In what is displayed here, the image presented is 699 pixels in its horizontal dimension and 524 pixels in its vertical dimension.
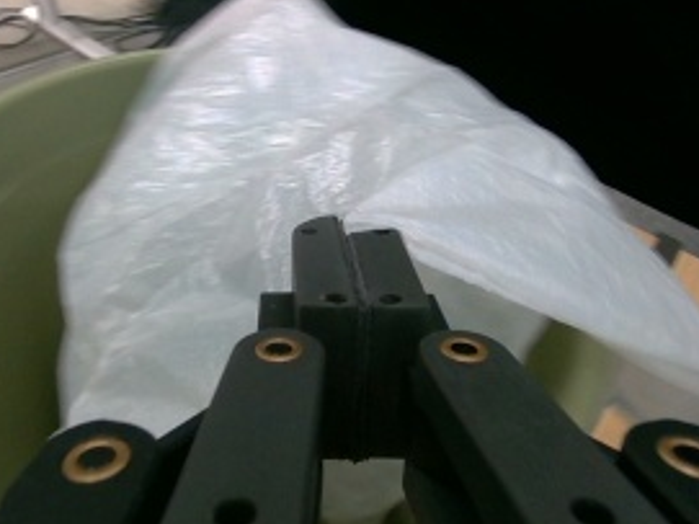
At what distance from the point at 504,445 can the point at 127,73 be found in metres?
0.215

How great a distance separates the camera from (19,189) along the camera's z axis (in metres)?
0.201

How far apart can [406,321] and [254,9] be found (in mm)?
166

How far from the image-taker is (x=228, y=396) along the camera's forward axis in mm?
66

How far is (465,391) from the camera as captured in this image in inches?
2.76

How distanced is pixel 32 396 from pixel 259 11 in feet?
0.576

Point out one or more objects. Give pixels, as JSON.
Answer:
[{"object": "bag", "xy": [277, 138]}]

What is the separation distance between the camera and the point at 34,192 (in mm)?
208

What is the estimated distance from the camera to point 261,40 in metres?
0.202

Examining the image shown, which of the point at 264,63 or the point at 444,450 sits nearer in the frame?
the point at 444,450

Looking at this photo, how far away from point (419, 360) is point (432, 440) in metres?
0.012

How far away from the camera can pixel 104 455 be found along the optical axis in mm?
59

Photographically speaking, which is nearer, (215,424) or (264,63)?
(215,424)

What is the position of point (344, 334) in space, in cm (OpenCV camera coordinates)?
(-0.1, 1.1, 8.5)

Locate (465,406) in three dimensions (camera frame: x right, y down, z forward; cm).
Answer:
(1.4, 1.7, 6.7)

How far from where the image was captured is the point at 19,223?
0.204 m

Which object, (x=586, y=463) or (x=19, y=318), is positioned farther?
(x=19, y=318)

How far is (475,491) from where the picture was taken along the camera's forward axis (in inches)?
2.40
